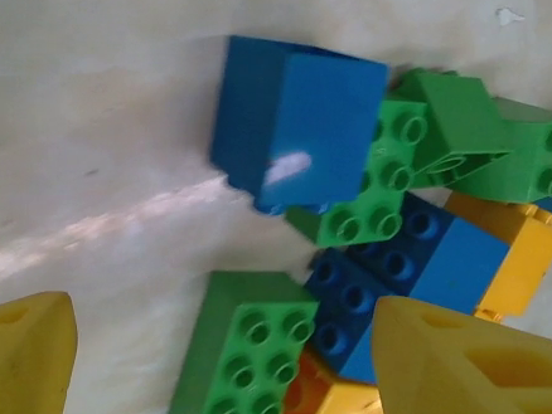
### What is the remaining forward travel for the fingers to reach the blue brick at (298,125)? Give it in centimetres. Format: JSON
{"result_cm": 4.0}

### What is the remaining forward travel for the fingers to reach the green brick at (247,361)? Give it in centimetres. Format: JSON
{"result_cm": 3.8}

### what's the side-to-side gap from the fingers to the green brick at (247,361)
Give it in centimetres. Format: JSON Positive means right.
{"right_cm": 0.8}

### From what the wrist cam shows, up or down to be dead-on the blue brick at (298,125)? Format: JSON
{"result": "up"}

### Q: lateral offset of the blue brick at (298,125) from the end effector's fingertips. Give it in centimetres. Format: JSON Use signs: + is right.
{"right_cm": 1.8}

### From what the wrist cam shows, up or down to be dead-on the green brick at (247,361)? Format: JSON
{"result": "down"}

